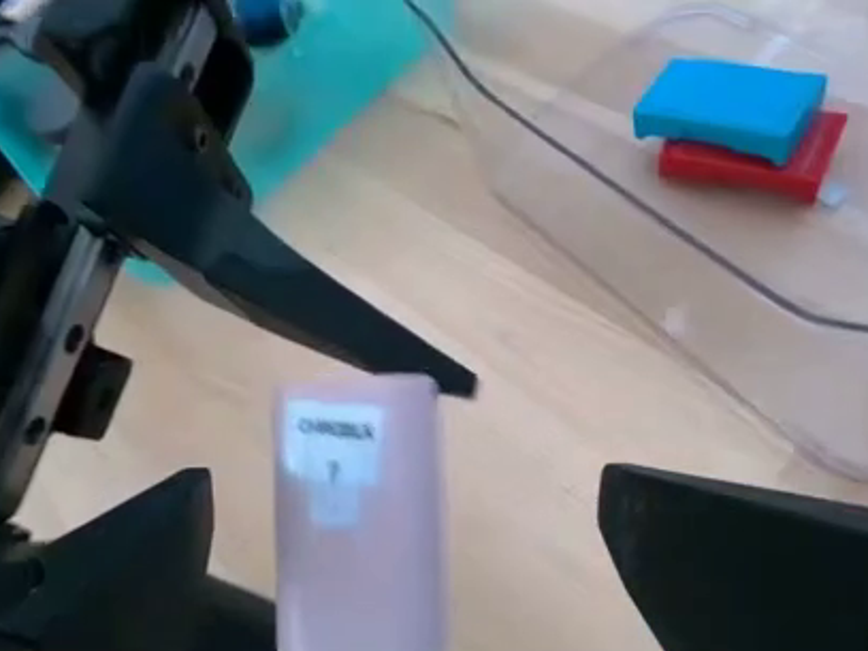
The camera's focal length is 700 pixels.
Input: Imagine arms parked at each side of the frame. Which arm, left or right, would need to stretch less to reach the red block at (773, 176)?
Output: right
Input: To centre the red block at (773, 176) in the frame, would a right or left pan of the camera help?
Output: right
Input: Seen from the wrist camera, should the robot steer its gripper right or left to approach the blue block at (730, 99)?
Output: right
